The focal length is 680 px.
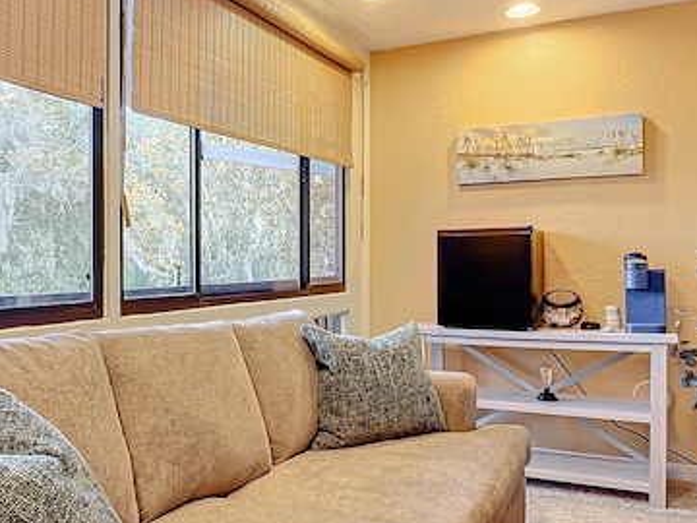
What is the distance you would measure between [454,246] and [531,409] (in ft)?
3.04

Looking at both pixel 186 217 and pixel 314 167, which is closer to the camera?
pixel 186 217

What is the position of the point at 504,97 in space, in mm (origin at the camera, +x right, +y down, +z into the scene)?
(883, -946, 4031)

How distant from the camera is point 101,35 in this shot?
2.21 meters

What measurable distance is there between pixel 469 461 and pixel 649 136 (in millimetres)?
2360

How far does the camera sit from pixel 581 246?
3899mm

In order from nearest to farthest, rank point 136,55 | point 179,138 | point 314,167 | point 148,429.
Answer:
point 148,429 → point 136,55 → point 179,138 → point 314,167

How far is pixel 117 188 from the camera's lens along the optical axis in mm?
2351

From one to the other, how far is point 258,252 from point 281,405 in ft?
4.17

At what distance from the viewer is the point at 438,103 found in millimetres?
4183

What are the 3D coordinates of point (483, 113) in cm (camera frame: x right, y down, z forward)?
(77, -87, 408)

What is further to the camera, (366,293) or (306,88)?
(366,293)

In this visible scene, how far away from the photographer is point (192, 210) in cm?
287

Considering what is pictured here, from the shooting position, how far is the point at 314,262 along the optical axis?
13.0 ft

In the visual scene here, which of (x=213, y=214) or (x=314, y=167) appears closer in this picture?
(x=213, y=214)

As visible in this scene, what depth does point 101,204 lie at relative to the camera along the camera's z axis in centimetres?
231

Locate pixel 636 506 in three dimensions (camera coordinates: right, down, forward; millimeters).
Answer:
(1311, 1131, 3290)

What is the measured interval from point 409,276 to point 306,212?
0.86 m

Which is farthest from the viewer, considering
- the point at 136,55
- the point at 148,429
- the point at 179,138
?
the point at 179,138

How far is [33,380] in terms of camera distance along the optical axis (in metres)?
1.47

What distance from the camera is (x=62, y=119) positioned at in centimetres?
220

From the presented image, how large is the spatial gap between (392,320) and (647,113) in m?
1.83

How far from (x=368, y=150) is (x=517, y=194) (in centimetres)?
96
